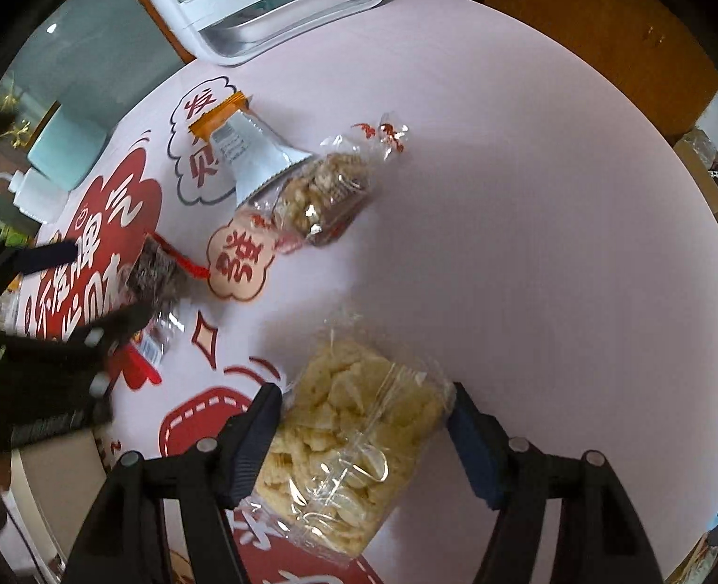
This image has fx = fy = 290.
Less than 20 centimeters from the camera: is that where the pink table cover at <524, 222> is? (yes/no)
Yes.
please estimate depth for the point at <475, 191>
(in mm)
143
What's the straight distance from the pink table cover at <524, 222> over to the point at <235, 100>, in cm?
22.9
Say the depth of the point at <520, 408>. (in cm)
11.1
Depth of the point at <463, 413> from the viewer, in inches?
3.6
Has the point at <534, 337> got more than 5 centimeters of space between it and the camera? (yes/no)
Yes.
